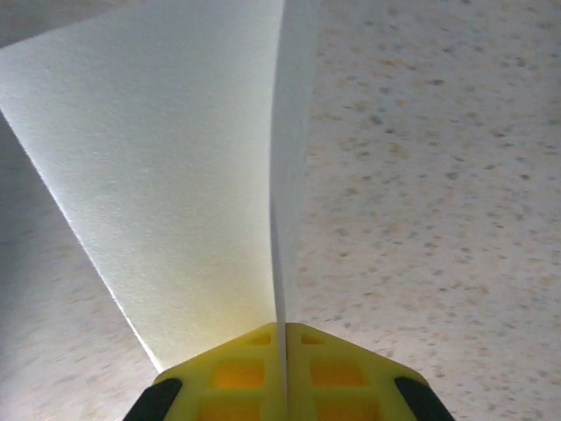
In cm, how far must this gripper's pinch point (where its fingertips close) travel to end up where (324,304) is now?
7.7

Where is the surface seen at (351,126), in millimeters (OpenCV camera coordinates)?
(31, -38, 151)

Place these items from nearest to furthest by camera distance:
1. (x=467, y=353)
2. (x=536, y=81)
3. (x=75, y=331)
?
(x=536, y=81)
(x=467, y=353)
(x=75, y=331)

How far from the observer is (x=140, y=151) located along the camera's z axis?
0.08 m

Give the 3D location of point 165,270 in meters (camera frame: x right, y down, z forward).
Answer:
(-0.033, 0.016, 0.097)

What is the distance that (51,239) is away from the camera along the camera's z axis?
199 mm

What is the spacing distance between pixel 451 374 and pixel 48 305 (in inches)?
8.97

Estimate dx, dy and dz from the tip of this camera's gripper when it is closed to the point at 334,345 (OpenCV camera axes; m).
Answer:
(0.010, -0.005, -0.017)

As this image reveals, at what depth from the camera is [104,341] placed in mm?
202

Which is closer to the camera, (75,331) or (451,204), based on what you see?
(451,204)

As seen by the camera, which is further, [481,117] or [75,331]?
[75,331]

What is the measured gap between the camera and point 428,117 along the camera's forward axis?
0.14 meters

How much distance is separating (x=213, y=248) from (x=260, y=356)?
0.116ft

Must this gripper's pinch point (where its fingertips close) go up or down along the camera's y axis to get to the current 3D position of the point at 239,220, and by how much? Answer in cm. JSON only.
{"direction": "up", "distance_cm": 3.3}

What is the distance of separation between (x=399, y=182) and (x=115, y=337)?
0.18m

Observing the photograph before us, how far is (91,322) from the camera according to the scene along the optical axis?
0.20 metres

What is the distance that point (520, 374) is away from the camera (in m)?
0.15

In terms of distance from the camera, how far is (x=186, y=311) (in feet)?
0.34

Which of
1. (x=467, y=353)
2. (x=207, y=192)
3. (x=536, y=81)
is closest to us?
(x=207, y=192)

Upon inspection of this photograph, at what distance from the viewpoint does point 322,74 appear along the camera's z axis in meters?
0.15

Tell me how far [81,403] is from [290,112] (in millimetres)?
219

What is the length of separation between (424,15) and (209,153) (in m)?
0.11

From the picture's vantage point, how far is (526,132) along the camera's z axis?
0.14 metres

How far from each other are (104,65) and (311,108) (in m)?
0.10

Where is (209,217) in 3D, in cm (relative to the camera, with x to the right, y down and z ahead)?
(-2.0, 0.1, 9.3)

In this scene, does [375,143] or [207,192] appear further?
[375,143]

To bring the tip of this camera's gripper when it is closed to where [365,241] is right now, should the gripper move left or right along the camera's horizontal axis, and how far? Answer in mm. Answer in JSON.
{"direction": "right", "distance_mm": 37}
